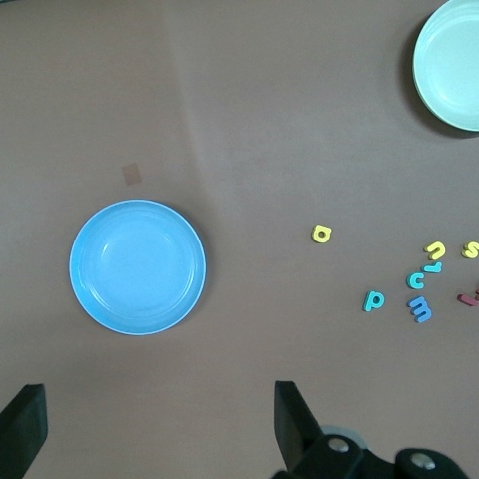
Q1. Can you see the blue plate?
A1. Yep

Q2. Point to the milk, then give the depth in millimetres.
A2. Not in this picture

